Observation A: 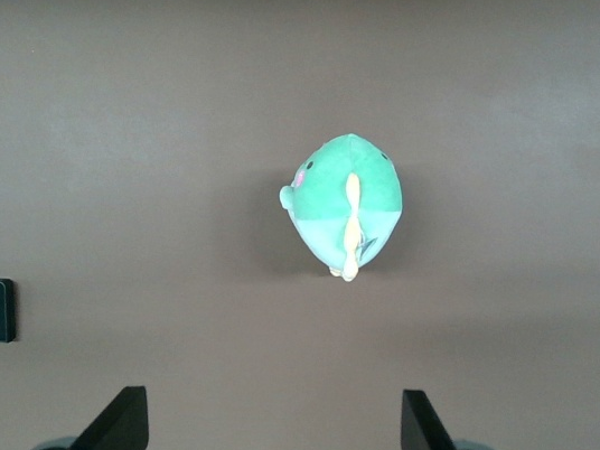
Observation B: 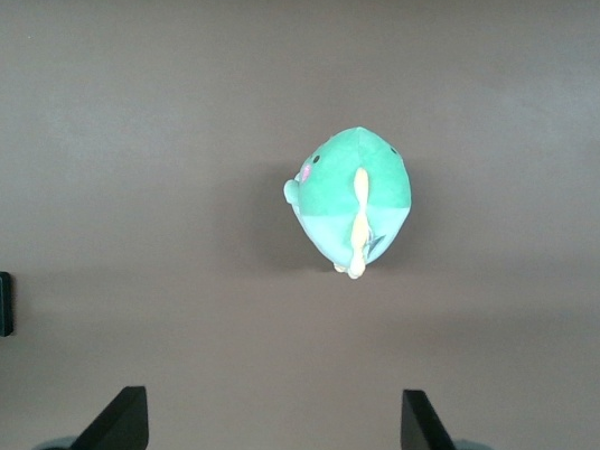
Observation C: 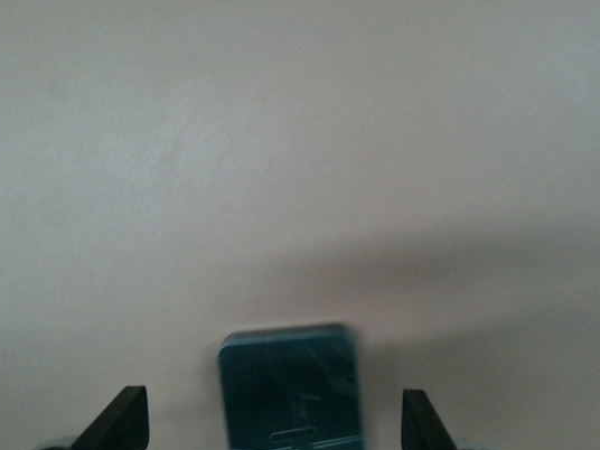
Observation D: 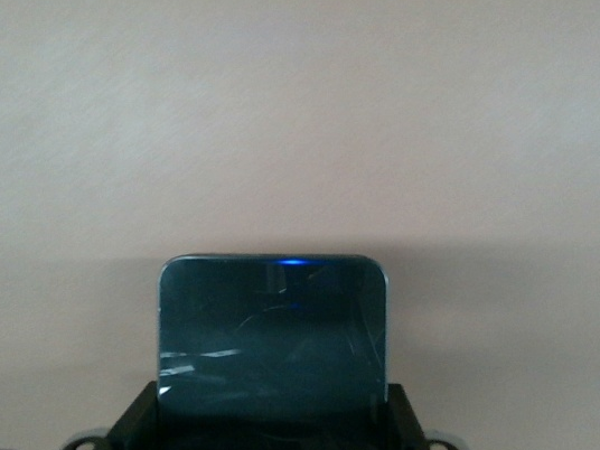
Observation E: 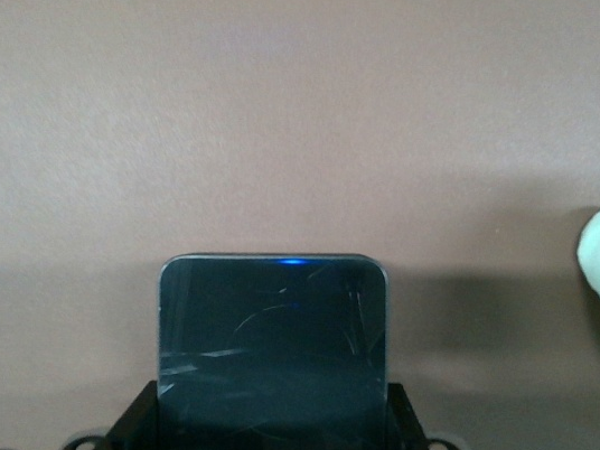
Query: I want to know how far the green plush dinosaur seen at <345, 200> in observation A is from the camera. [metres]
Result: 0.373
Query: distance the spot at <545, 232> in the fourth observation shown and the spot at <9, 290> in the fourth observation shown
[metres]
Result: 0.247
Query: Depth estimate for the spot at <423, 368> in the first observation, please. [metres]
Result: 0.564
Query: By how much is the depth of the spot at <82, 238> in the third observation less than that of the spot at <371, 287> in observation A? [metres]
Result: 0.325
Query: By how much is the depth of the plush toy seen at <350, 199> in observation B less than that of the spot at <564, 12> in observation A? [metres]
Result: 0.164
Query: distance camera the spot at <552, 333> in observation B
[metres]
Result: 0.546
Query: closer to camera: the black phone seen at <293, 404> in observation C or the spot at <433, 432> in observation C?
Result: spot at <433, 432> in observation C
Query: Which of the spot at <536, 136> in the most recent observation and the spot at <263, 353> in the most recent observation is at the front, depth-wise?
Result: spot at <263, 353> in the most recent observation
